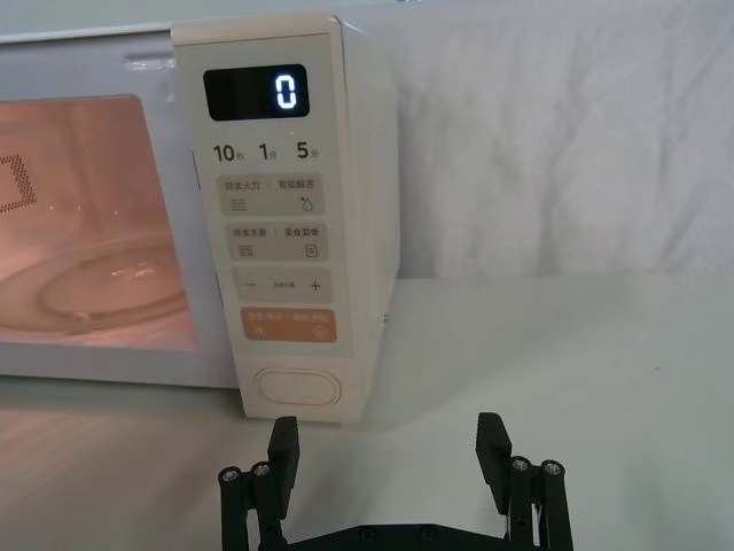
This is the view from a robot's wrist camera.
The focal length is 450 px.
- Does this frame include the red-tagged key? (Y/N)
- N.
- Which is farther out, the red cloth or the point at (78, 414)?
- I don't see any red cloth in this image.
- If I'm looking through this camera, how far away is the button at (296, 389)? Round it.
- 0.29 m.
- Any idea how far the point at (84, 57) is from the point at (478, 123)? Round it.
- 0.42 m.
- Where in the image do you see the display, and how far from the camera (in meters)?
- (258, 93), 0.22 m
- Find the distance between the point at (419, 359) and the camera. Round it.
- 0.38 m.
